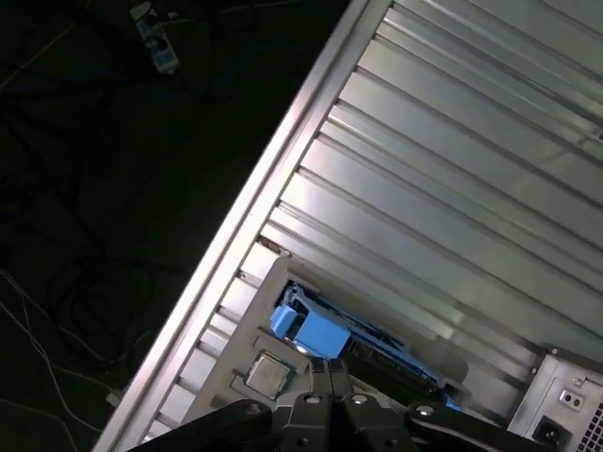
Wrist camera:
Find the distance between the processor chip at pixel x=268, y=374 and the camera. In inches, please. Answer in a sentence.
Relative to the camera, the processor chip at pixel x=268, y=374 sits at a depth of 14 in.
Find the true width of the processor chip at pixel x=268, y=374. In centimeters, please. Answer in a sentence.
The physical width of the processor chip at pixel x=268, y=374 comes out to 4 cm.
